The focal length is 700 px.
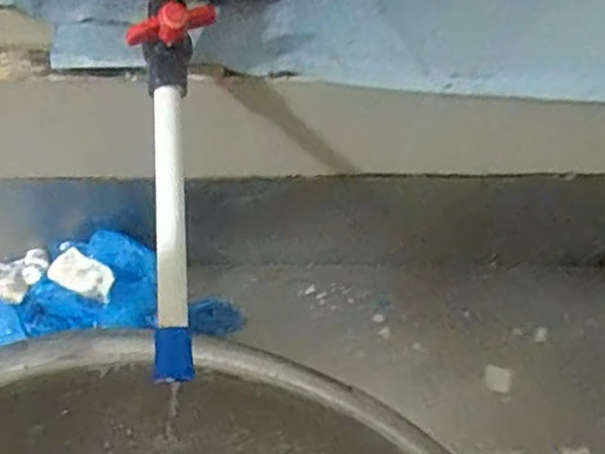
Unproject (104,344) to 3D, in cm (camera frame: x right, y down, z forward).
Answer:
(-16.4, 9.7, 56.4)

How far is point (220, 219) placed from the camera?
751mm

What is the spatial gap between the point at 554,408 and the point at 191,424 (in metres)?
0.390

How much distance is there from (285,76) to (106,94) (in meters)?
0.156

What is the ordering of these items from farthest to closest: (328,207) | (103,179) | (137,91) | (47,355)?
1. (328,207)
2. (103,179)
3. (137,91)
4. (47,355)

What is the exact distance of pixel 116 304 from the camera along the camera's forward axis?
0.711 meters

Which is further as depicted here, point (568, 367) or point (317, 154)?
point (568, 367)

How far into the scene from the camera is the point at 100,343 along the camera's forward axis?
56.4cm

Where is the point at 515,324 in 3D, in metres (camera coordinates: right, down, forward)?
(0.237, 0.111, 0.844)

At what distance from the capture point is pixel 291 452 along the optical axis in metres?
0.680

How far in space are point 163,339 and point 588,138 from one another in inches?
17.91

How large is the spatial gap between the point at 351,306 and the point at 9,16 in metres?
0.483

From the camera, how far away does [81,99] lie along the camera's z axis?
59.4cm

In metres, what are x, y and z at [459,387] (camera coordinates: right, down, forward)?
(0.166, 0.174, 0.796)

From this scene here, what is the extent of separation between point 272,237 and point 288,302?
0.092 metres

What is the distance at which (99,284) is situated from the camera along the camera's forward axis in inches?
28.06

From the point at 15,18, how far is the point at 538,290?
0.645 metres

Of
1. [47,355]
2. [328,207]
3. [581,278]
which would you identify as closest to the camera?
[47,355]

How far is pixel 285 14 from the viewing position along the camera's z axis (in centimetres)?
63.5

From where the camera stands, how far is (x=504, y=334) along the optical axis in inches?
32.94

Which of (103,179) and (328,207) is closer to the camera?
(103,179)

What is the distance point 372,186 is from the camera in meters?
0.743

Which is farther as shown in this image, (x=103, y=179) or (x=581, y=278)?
(x=581, y=278)
